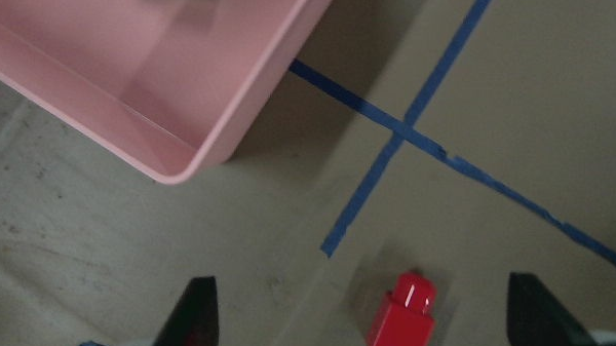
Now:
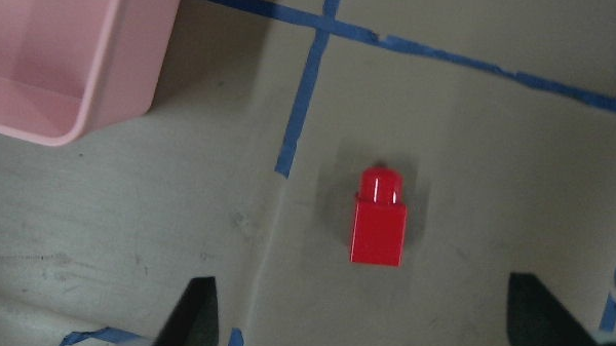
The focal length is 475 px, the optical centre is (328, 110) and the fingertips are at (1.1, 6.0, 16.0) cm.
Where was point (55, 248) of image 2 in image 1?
[102, 259]
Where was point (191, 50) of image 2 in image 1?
[279, 119]
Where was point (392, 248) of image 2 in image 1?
out of view
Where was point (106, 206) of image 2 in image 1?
[160, 234]
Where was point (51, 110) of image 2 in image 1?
[158, 144]
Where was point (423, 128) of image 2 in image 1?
[465, 250]
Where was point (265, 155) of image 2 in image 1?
[315, 231]
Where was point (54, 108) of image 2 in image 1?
[161, 143]
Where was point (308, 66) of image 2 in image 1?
[377, 162]
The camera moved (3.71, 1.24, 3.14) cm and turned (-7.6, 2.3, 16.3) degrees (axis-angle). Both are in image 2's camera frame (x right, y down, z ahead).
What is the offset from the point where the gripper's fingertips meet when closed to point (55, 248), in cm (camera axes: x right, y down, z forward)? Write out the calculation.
Match in image 1: (102, 259)
Lens distortion: small
Without the rotation = (102, 259) rotated by (7.6, -2.3, -16.3) degrees = (130, 253)
Parallax in x = 130 - 55 = 75 px
Pixels from centre = 130 - 328 = -198 px
Depth = (focal length * move right - pixels from centre * move ahead) / parallax = (475 * 3.71 - (-198) * 3.14) / 75 = (1762.25 - (-621.72)) / 75 = 2383.97 / 75 = 31.8 cm
Right of the camera = (x - centre x) * depth / focal length = (55 - 328) * 31.8 / 475 = -18.3 cm
Down from the camera = (y - centre y) * depth / focal length = (248 - 110) * 31.8 / 475 = 9.2 cm
From the fingertips = (right, down, depth) - fingertips = (-18.3, 9.2, 31.8) - (1.1, 6.0, 16.0) = (-19.4, 3.2, 15.8) cm
Would closing now pinch that exact spot? no
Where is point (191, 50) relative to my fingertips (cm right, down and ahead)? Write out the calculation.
Match in image 1: (279, 119)
Lens distortion: small
Without the rotation = (279, 119) rotated by (7.6, -2.3, -16.3) degrees = (255, 73)
Parallax in x = 255 - 191 = 64 px
Pixels from centre = 255 - 328 = -73 px
Depth = (focal length * move right - pixels from centre * move ahead) / parallax = (475 * 3.71 - (-73) * 3.14) / 64 = (1762.25 - (-229.22)) / 64 = 1991.47 / 64 = 31.1 cm
Right of the camera = (x - centre x) * depth / focal length = (191 - 328) * 31.1 / 475 = -9.0 cm
Down from the camera = (y - centre y) * depth / focal length = (50 - 110) * 31.1 / 475 = -3.9 cm
From the fingertips = (right, down, depth) - fingertips = (-9.0, -3.9, 31.1) - (1.1, 6.0, 16.0) = (-10.1, -9.9, 15.1) cm
Would closing now pinch that exact spot? no
